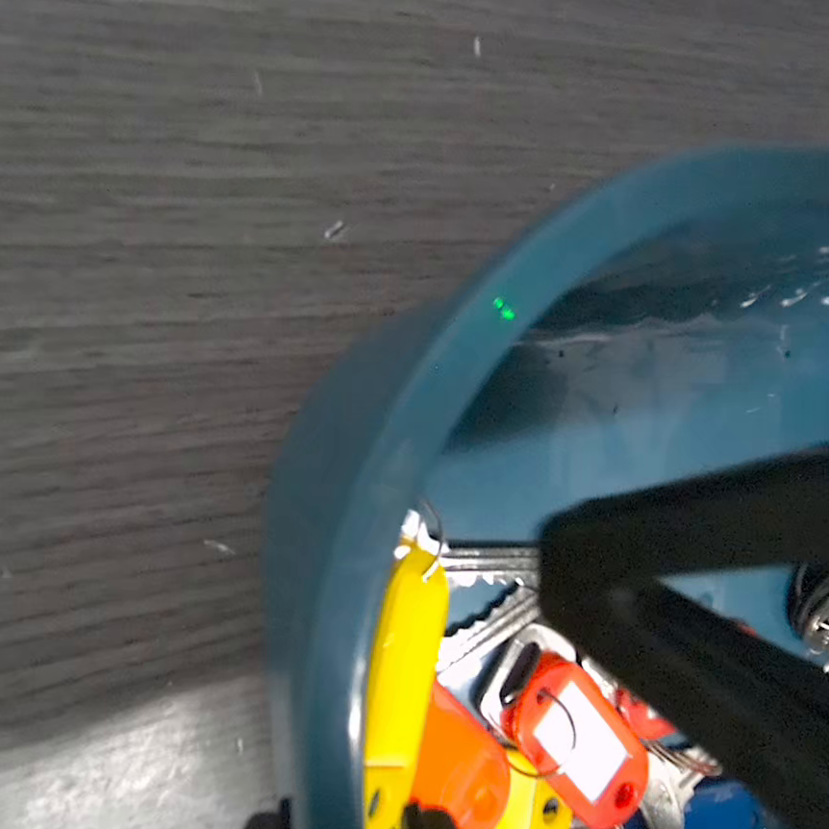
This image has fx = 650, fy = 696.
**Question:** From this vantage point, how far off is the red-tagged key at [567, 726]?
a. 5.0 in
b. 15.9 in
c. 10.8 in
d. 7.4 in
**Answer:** a

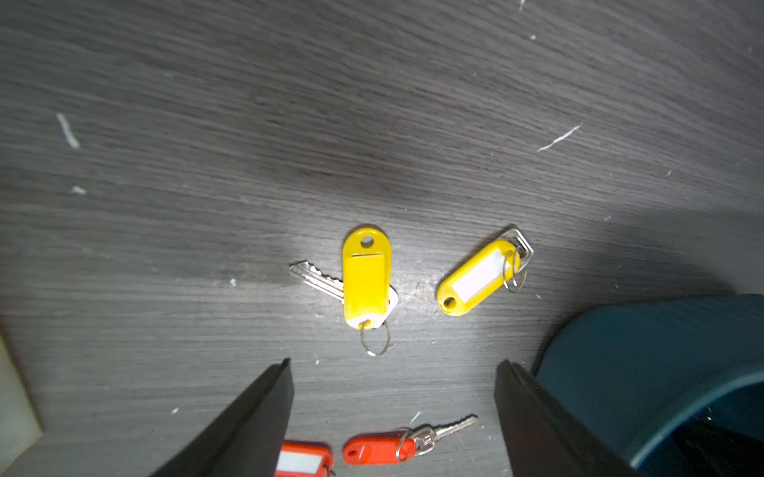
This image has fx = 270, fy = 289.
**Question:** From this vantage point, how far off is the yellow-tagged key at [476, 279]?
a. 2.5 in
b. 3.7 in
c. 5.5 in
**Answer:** c

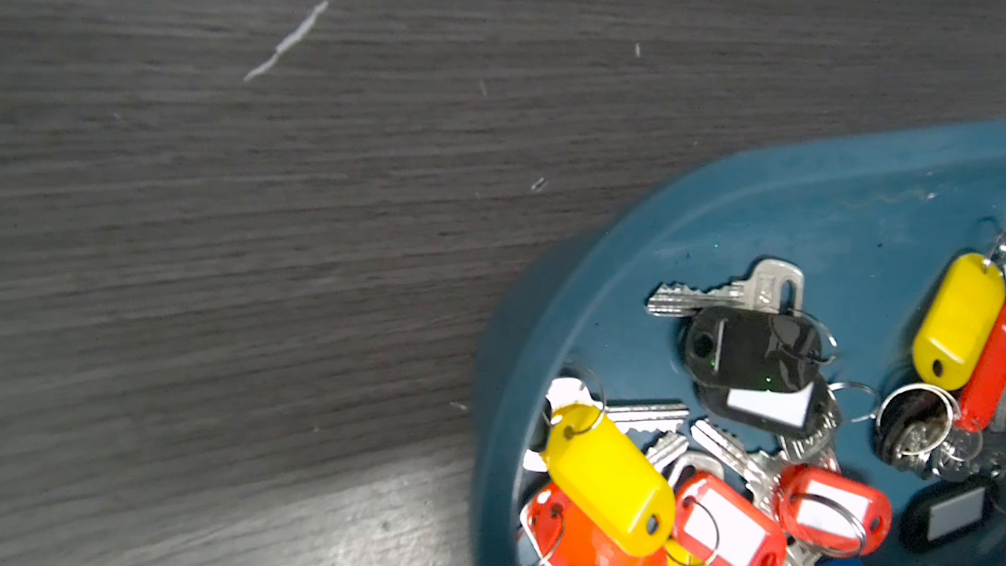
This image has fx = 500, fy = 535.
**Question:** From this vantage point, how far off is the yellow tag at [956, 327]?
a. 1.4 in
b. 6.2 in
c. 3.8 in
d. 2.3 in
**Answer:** b

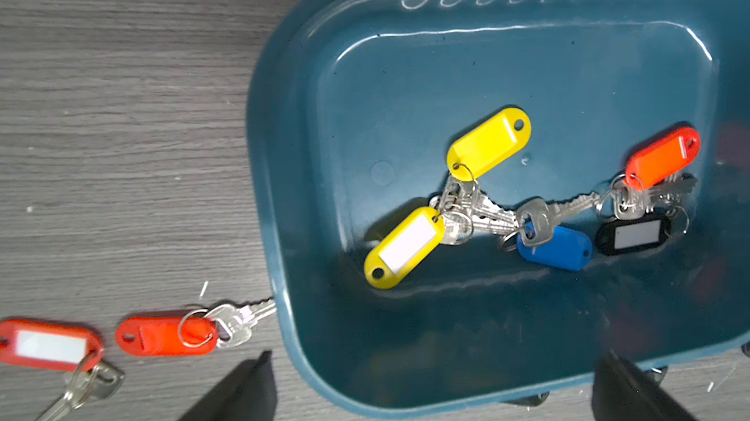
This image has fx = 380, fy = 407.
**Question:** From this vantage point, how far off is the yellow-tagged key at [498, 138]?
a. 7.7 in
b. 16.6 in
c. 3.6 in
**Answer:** a

